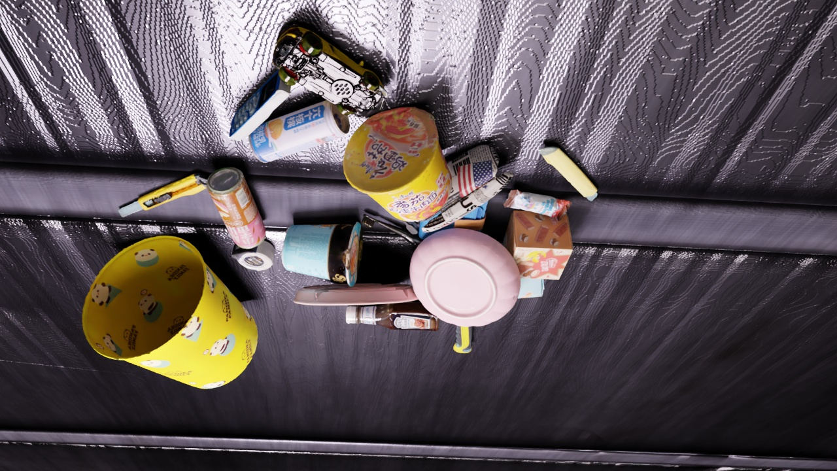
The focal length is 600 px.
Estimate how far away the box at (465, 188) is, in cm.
89.6
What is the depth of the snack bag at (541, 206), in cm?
96.6
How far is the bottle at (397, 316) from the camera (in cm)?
126.1
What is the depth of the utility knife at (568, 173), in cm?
91.7
